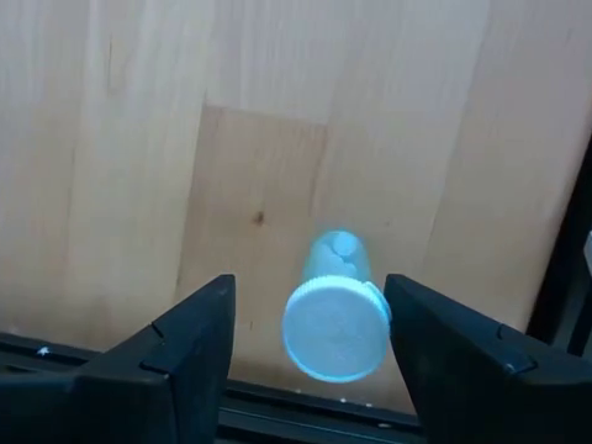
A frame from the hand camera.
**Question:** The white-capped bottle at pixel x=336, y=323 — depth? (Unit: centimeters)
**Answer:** Around 9.7 cm.

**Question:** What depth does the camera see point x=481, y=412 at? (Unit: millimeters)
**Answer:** Around 63 mm.

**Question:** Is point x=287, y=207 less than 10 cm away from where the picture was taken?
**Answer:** No.

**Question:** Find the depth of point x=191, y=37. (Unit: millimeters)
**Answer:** Around 145 mm.

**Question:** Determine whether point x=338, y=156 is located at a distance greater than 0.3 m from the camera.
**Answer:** No.

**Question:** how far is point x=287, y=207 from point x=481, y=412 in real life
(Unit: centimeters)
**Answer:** Around 10.5 cm.

